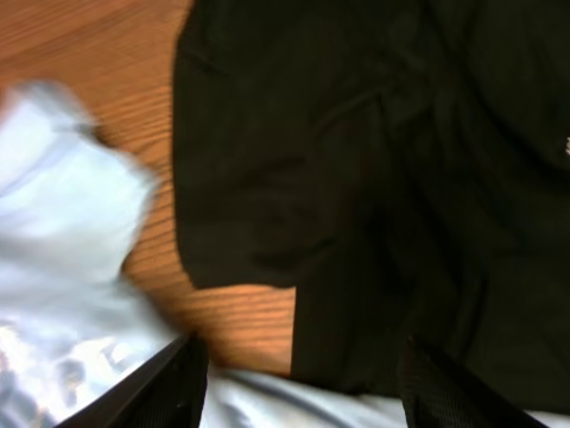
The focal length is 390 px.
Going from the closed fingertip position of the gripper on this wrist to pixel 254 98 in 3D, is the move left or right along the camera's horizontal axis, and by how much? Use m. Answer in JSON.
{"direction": "left", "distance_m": 0.024}

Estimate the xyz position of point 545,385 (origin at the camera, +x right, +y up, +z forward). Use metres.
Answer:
(0.168, -0.110, 0.239)

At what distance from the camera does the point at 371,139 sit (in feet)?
0.82

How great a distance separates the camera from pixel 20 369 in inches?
13.80

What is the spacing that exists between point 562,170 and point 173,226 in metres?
0.26

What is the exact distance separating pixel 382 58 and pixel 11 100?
290 mm

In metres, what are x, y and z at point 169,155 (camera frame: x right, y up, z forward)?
(-0.085, 0.044, 0.288)

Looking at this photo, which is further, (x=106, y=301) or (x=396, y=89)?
(x=106, y=301)

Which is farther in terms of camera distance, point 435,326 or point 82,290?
point 82,290

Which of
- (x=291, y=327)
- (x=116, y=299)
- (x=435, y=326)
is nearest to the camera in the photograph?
(x=435, y=326)

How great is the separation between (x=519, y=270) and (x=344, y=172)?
12.8 cm

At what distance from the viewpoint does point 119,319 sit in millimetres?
318

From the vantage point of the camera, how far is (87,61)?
29.3 centimetres

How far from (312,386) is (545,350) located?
16.0cm

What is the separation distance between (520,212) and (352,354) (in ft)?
0.49

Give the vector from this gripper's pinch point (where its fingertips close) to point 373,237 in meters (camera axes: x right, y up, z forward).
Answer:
(0.057, 0.019, 0.166)

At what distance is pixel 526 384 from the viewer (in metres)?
0.24

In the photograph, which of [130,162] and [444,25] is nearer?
[444,25]

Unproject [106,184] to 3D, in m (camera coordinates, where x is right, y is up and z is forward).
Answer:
(-0.138, 0.023, 0.304)

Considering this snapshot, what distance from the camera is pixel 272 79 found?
0.26m

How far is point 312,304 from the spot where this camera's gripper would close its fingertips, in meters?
0.19

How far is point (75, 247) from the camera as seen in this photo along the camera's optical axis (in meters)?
0.32

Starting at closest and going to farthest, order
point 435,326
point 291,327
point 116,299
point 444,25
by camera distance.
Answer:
point 444,25 → point 435,326 → point 291,327 → point 116,299

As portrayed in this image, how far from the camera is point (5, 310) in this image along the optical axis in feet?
1.13

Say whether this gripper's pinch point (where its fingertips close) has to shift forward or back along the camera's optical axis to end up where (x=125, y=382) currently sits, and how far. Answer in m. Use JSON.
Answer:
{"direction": "back", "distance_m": 0.027}

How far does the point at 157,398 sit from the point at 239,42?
0.24 m

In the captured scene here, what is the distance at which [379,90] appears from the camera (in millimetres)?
245
